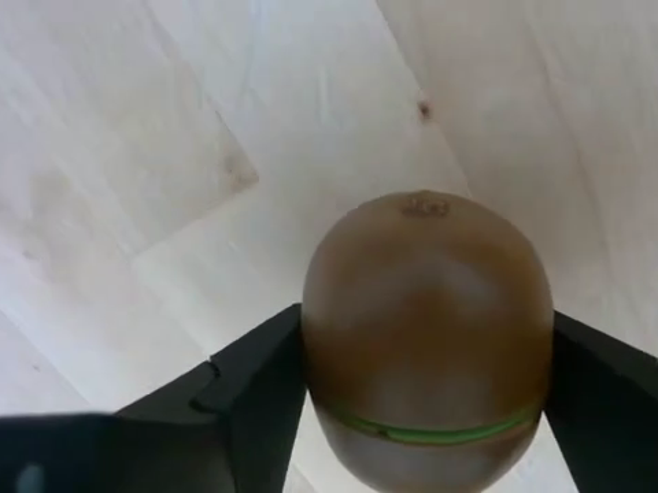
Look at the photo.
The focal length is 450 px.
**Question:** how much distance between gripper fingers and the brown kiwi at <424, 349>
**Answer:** 31 millimetres.

